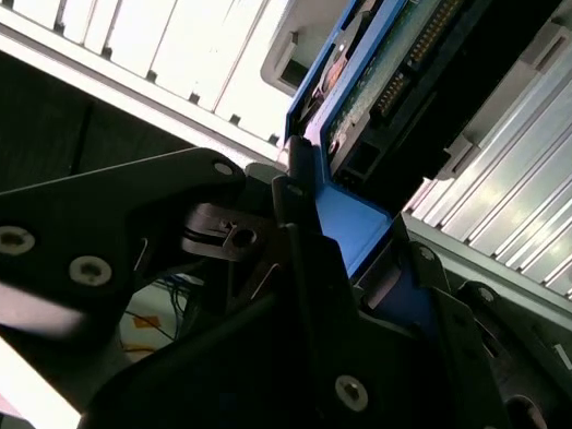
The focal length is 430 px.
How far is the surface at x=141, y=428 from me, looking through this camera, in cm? 5.5 cm.
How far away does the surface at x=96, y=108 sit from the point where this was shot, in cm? 125.1 cm.
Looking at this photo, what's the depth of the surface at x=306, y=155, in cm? 14.8 cm.
